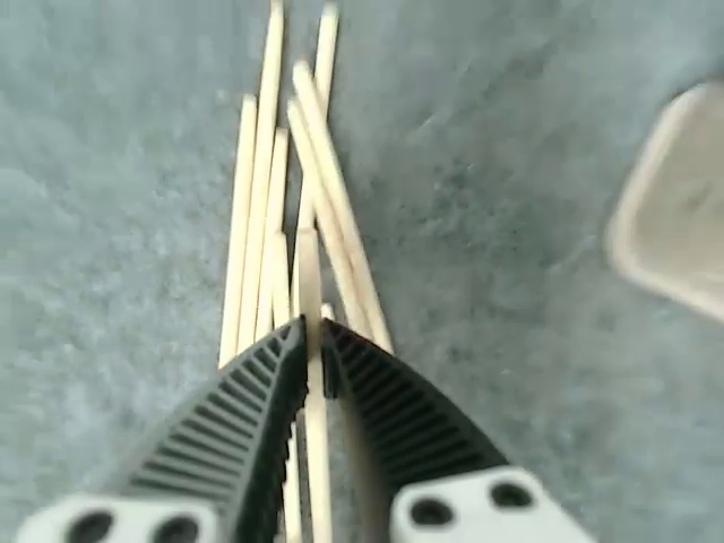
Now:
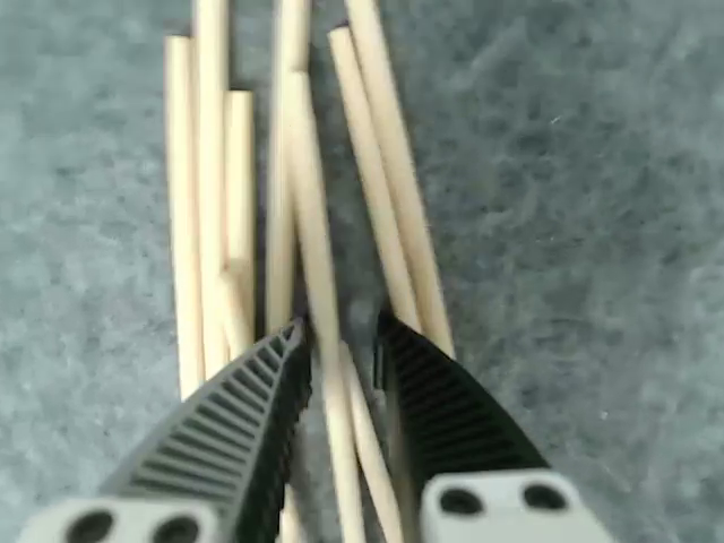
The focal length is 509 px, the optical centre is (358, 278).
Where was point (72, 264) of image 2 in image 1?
[158, 236]
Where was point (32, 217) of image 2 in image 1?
[136, 203]
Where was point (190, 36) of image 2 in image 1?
[255, 104]
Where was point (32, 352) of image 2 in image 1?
[116, 296]
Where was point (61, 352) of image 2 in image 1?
[138, 296]
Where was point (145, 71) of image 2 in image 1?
[225, 121]
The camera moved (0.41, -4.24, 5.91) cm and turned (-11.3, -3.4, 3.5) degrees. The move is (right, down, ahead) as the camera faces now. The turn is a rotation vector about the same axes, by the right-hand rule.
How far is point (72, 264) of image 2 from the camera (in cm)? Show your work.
Same point in image 1: (158, 236)
Lens distortion: small
With the camera's turn undone = (158, 236) rotated by (11.3, 3.4, -3.5) degrees = (181, 146)
Parallax in y = 146 − 264 = -118 px
Pixels from centre = 146 − 278 = -132 px
Depth = (focal length × move down − pixels from centre × move ahead) ÷ parallax = (509 × (-4.24) − (-132) × 5.91) ÷ (-118) = (-2158.16 − (-780.12)) ÷ (-118) = -1378.04 ÷ (-118) = 11.7 cm
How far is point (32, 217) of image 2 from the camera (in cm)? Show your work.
Same point in image 1: (136, 203)
Lens distortion: small
With the camera's turn undone = (136, 203) rotated by (11.3, 3.4, -3.5) degrees = (154, 113)
Parallax in x = 154 − 32 = 122 px
Pixels from centre = 154 − 358 = -204 px
Depth = (focal length × move right − pixels from centre × move ahead) ÷ parallax = (509 × 0.41 − (-204) × 5.91) ÷ 122 = (208.69 − (-1205.64)) ÷ 122 = 1414.33 ÷ 122 = 11.6 cm
